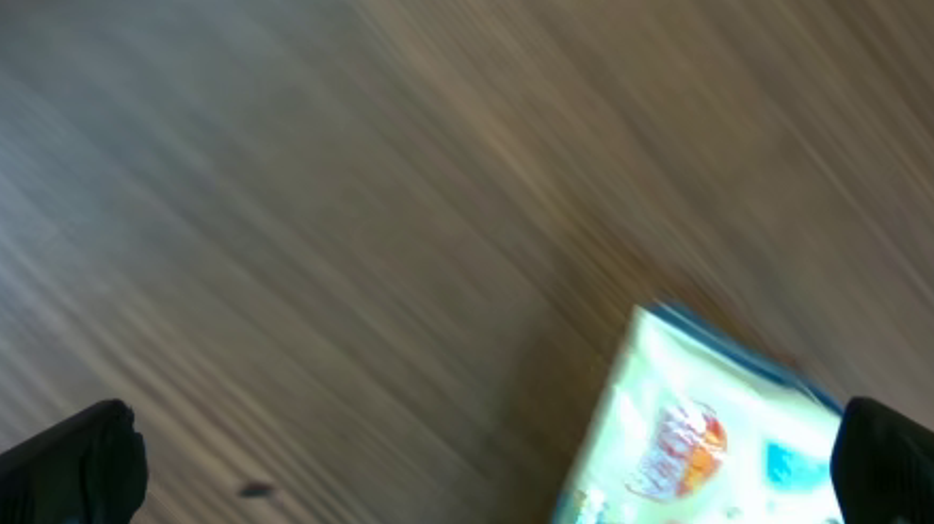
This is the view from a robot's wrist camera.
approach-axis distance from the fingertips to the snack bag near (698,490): 0.103 metres.
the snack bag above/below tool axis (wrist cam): 0.131 metres down.
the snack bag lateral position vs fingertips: 0.075 metres right.
